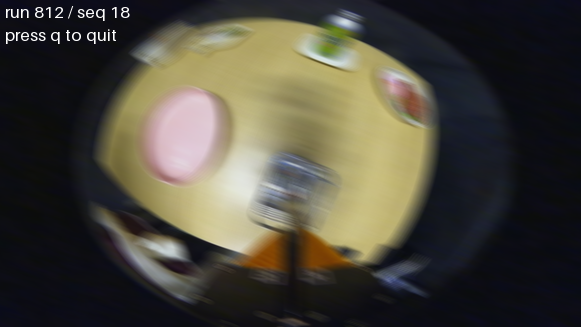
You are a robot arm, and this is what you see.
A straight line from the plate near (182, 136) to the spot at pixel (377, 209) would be 441 mm long.
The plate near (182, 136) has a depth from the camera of 219 mm.
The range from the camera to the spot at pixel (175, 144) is 218 mm.
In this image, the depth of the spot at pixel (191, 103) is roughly 212 mm.
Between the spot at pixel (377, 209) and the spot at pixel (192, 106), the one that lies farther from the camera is the spot at pixel (377, 209).
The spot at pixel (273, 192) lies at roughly 245 mm from the camera.
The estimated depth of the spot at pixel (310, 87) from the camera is 247 mm.
